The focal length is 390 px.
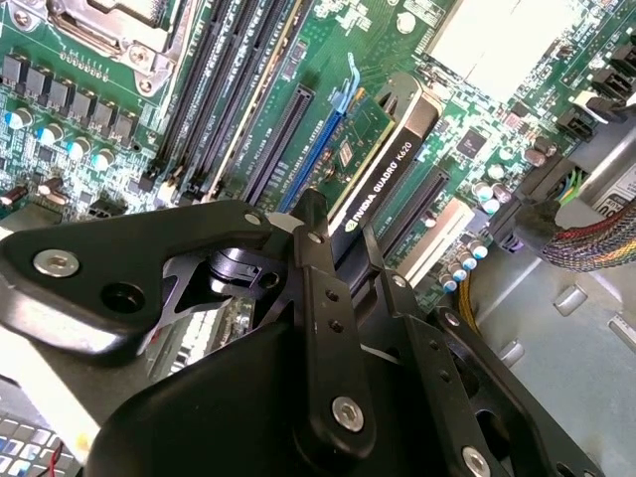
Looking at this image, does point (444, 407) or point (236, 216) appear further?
point (236, 216)

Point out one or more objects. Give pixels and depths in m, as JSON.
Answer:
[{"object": "gpu", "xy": [383, 164], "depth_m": 0.129}]

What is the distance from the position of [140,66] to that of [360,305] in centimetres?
14.7

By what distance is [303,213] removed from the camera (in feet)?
0.44

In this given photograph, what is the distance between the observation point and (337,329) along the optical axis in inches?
3.27

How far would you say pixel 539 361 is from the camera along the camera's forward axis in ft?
0.58

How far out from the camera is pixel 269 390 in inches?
2.73

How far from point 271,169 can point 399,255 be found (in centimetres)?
8.9

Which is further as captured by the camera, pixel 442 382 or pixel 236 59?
pixel 236 59

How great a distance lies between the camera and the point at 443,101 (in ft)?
0.62

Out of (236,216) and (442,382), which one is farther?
(236,216)

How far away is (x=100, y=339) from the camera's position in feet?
0.20

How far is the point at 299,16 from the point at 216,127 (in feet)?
0.21

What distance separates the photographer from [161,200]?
213 mm

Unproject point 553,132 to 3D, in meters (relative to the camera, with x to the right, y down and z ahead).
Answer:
(0.120, -0.053, 0.197)

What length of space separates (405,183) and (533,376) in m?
0.11

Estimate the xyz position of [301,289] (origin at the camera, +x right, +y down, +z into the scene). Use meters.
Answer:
(-0.003, 0.012, 0.090)

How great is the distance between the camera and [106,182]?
0.21m
